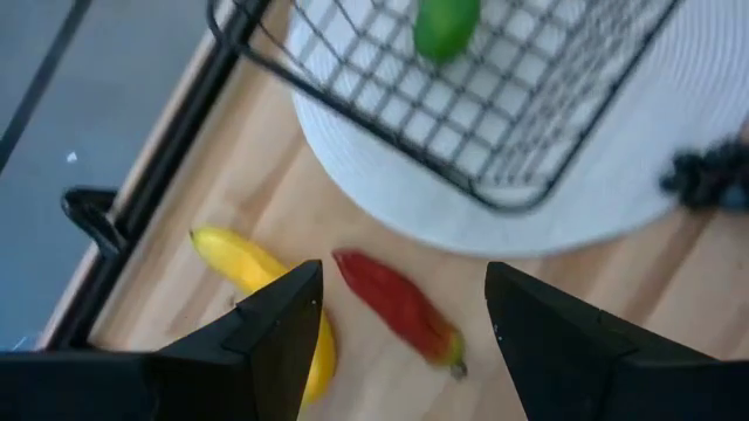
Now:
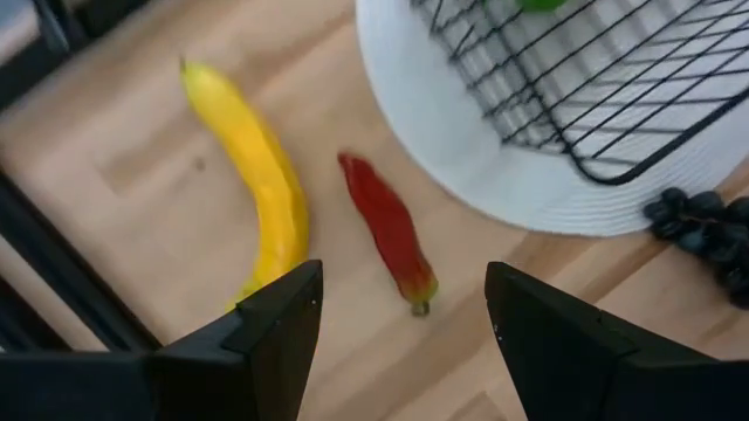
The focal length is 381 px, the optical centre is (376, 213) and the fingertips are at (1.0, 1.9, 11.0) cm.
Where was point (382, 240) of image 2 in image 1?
[393, 319]
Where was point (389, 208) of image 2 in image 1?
[389, 285]
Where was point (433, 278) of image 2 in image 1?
[456, 337]
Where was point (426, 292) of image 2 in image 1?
[453, 353]
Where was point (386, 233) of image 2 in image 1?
[394, 310]
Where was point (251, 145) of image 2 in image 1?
[253, 278]
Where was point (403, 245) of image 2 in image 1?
[411, 317]
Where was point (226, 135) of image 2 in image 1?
[234, 277]
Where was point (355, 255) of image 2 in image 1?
[376, 348]
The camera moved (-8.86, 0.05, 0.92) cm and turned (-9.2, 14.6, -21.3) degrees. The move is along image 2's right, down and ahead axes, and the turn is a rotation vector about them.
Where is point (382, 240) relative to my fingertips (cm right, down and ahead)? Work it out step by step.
Same point in image 1: (393, 319)
Lens distortion: small
Corrected for the turn = (393, 319) rotated by (9.2, -14.6, 21.3) degrees = (269, 240)
Disparity in x = 269 − 382 = -113 px
Pixels from centre = 269 − 376 = -107 px
Depth = (focal length × move right − pixels from centre × move ahead) ÷ disparity = (381 × (-8.86) − (-107) × 0.92) ÷ (-113) = (-3375.66 − (-98.44)) ÷ (-113) = -3277.22 ÷ (-113) = 29.0 cm
Right of the camera = (x − centre x) × depth ÷ focal length = (382 − 376) × 29.0 ÷ 381 = 0.5 cm
Down from the camera = (y − centre y) × depth ÷ focal length = (240 − 213) × 29.0 ÷ 381 = 2.1 cm
From the fingertips = (right, down, depth) − fingertips = (0.5, 2.1, 29.0) − (1.0, 1.9, 11.0) = (-0.5, 0.2, 18.0) cm
Between the fingers? no
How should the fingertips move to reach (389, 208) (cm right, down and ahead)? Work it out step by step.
Same point in image 1: (389, 285)
Lens distortion: small
Corrected for the turn = (389, 285) rotated by (9.2, -14.6, 21.3) degrees = (277, 207)
Disparity in x = 277 − 389 = -112 px
Pixels from centre = 277 − 376 = -99 px
Depth = (focal length × move right − pixels from centre × move ahead) ÷ disparity = (381 × (-8.86) − (-99) × 0.92) ÷ (-112) = (-3375.66 − (-91.08)) ÷ (-112) = -3284.58 ÷ (-112) = 29.3 cm
Right of the camera = (x − centre x) × depth ÷ focal length = (389 − 376) × 29.3 ÷ 381 = 1.0 cm
Down from the camera = (y − centre y) × depth ÷ focal length = (208 − 213) × 29.3 ÷ 381 = -0.4 cm
From the fingertips = (right, down, depth) − fingertips = (1.0, -0.4, 29.3) − (1.0, 1.9, 11.0) = (0.0, -2.3, 18.3) cm
Between the fingers? no
